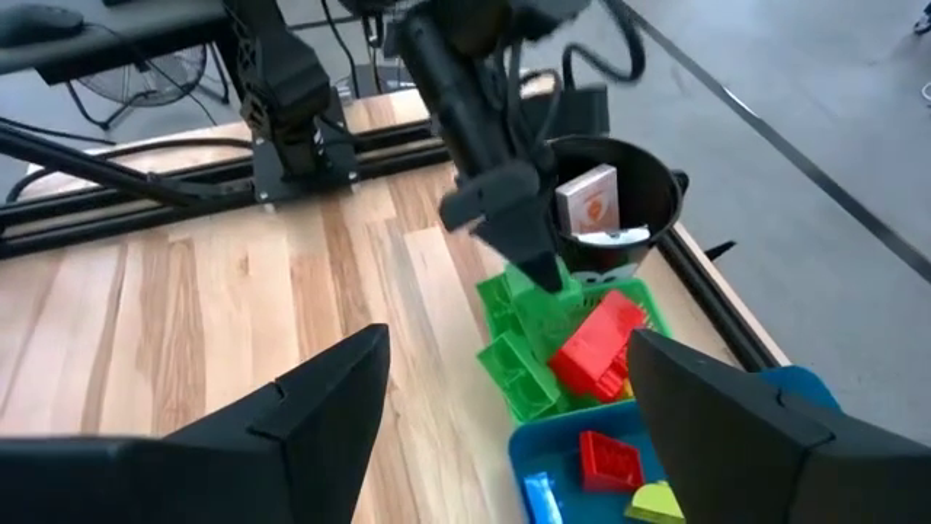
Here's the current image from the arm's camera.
Question: Would shifting the gripper slightly leftward, as seen by the camera, bring it nearer to the card pack at column 591, row 197?
Answer: no

Question: Sliding the camera sideways to get the black cup at column 627, row 185 out of the shot quickest, which way should it move, right or left?
Answer: left

